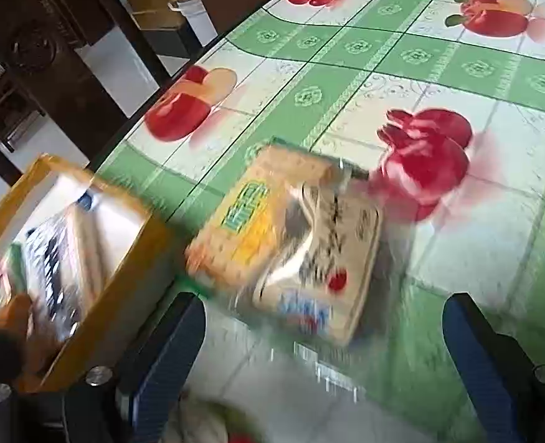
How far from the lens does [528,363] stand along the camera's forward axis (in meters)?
0.070

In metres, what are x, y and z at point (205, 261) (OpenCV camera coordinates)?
(-0.035, 0.021, 0.195)

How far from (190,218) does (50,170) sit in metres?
0.160

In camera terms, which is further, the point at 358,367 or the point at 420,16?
the point at 420,16

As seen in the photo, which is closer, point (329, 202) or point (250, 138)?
point (329, 202)

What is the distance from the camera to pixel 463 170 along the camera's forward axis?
18.8 cm

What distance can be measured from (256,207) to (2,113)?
323.7cm

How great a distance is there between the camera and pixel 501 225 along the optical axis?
163 millimetres

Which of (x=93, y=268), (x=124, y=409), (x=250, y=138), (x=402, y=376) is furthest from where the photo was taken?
(x=250, y=138)

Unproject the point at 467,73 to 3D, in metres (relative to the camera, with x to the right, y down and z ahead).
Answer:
(0.132, -0.101, 0.225)

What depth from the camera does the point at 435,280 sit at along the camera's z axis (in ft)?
0.537

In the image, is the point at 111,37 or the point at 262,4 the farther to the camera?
the point at 111,37

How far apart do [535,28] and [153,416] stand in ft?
1.125

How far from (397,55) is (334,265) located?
0.641ft

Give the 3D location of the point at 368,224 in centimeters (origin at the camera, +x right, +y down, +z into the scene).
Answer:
(4.0, 0.2, 15.9)

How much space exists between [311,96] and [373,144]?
72 millimetres

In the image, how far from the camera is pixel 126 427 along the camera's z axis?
69 mm

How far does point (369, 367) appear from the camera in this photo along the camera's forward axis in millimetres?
155

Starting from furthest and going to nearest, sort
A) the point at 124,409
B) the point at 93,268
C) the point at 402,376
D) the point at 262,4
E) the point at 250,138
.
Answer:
the point at 262,4 > the point at 250,138 > the point at 93,268 > the point at 402,376 > the point at 124,409

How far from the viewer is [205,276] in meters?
0.193

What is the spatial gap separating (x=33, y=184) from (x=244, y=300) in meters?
0.236

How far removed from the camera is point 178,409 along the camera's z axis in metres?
0.175

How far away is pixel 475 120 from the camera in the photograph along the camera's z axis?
202 mm
